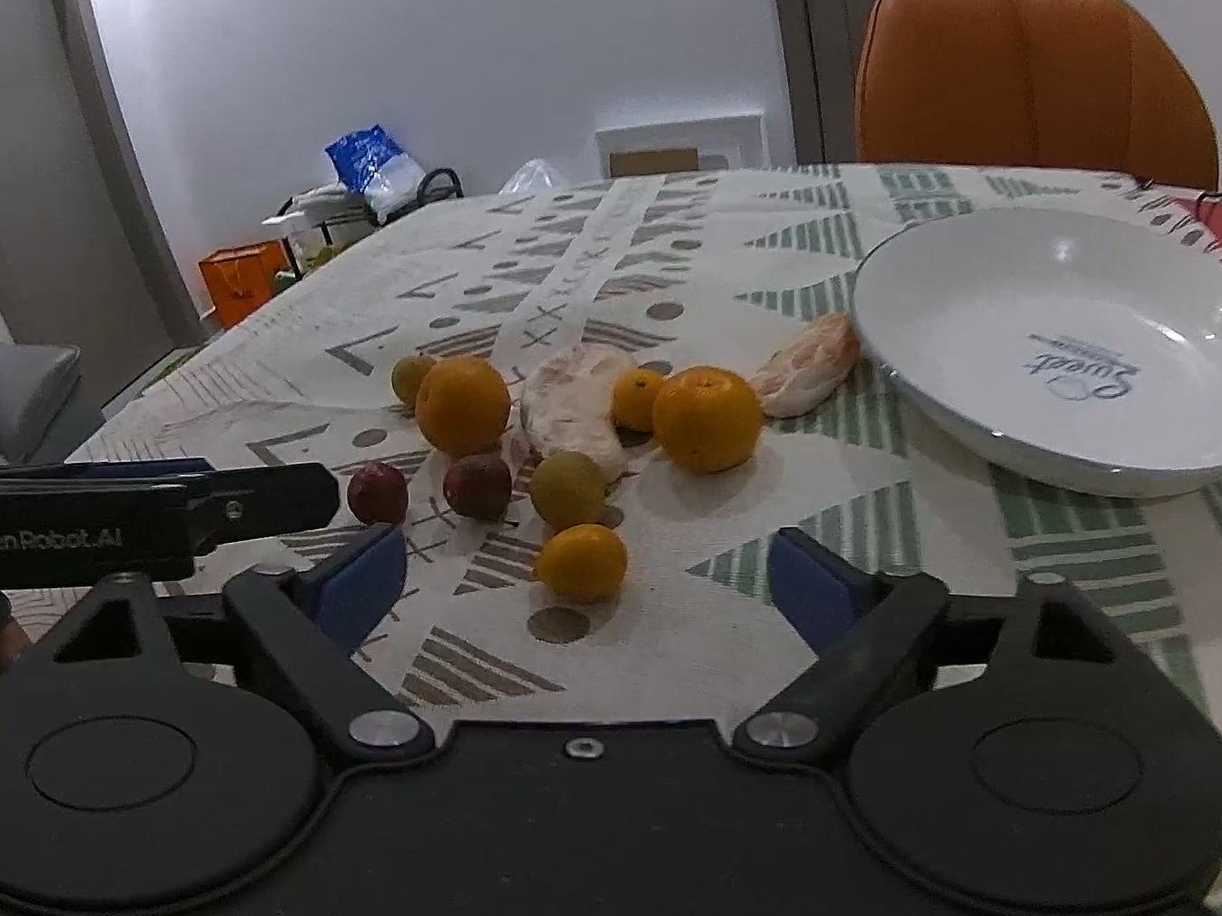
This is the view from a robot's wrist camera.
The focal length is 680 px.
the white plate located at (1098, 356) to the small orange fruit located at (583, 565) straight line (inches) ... 9.3
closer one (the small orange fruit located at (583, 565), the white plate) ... small orange fruit
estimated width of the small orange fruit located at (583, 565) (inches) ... 1.0
